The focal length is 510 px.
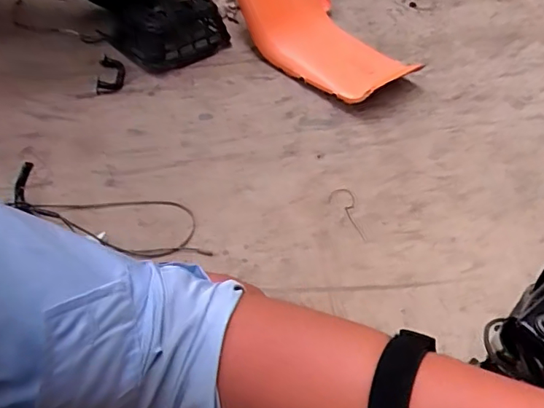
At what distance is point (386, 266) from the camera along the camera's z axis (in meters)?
1.141

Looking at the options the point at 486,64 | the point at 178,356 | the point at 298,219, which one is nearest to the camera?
the point at 178,356

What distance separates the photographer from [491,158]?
4.688ft

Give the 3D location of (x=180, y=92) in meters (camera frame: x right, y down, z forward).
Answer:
(-0.263, -0.321, 1.471)

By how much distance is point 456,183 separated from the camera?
1349mm

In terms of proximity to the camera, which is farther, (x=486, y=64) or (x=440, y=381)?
(x=486, y=64)

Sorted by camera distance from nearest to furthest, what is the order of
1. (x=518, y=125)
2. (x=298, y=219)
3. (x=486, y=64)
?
(x=298, y=219) < (x=518, y=125) < (x=486, y=64)

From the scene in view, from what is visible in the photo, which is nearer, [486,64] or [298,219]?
[298,219]

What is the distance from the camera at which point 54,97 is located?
1369 mm

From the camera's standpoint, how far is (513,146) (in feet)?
4.841

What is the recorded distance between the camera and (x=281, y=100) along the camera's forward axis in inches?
58.74

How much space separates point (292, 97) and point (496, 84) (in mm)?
701

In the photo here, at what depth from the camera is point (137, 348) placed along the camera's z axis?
0.288m

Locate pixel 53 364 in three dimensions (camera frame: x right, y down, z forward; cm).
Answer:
(-10.6, 7.8, 24.9)

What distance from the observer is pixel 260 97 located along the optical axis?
150.5 cm

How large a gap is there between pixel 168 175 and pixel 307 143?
0.386 meters

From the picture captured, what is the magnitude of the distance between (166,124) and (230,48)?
0.406 meters

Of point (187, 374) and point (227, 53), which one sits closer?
point (187, 374)

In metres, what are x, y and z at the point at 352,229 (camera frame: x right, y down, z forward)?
(0.188, 0.059, 1.199)

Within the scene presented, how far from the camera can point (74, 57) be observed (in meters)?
1.543

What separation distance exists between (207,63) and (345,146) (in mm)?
500

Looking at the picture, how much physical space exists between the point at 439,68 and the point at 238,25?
0.691 meters

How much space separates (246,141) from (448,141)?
0.573 m
